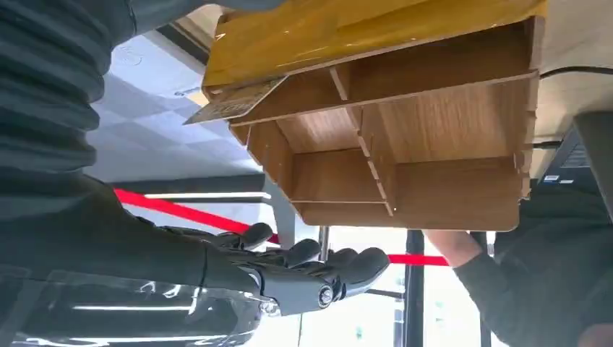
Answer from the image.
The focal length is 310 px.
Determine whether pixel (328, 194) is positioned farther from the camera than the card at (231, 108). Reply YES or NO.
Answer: YES
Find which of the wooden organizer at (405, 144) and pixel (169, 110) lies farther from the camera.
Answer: Pixel (169, 110)
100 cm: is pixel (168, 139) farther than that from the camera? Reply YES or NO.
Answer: YES
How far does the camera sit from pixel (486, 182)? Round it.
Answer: 25 cm
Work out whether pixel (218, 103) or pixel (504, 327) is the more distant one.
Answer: Pixel (504, 327)
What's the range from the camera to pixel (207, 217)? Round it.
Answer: 106 cm
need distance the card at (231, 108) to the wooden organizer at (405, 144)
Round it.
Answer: 16 cm
